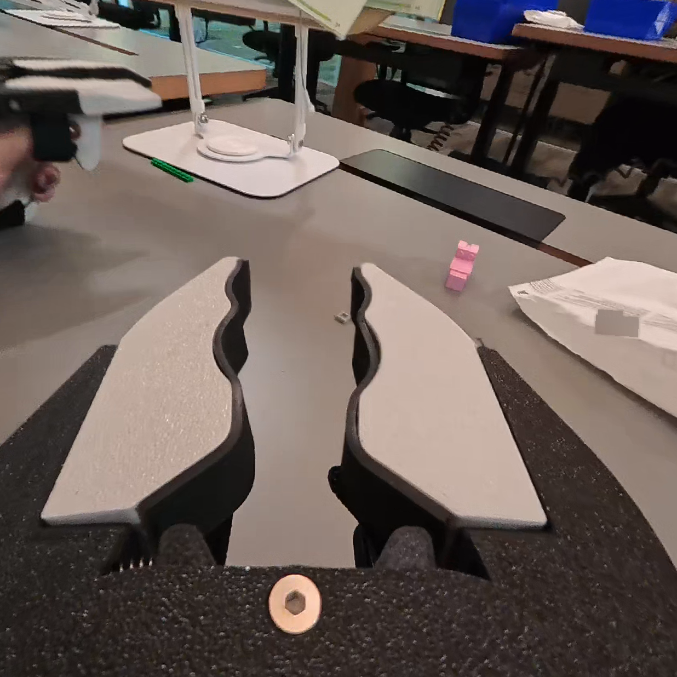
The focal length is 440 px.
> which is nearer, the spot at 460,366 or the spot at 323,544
the spot at 460,366
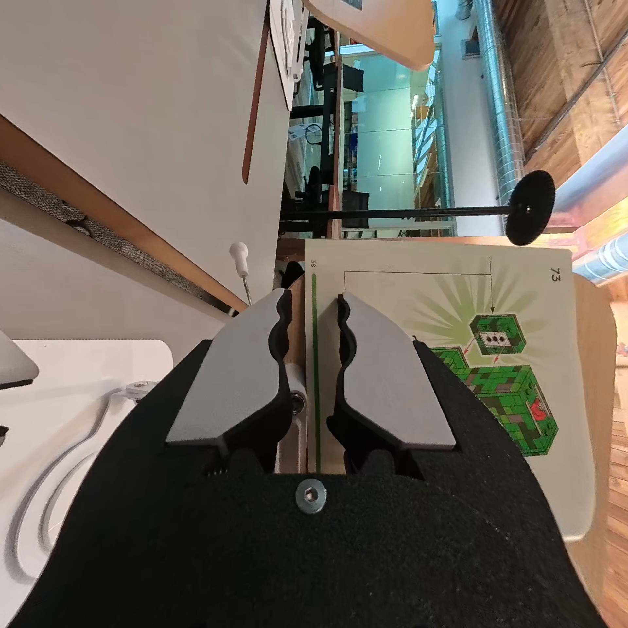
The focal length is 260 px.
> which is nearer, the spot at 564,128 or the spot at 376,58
the spot at 564,128
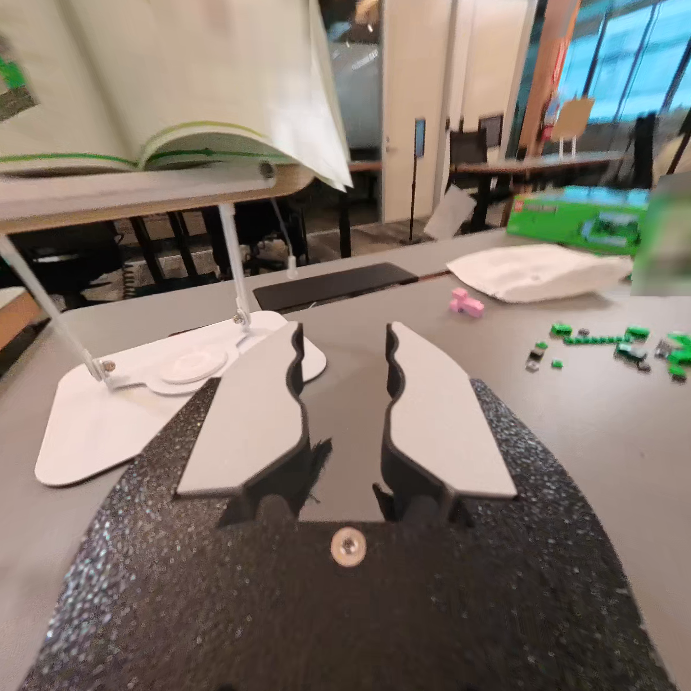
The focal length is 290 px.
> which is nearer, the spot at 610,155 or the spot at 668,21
the spot at 610,155
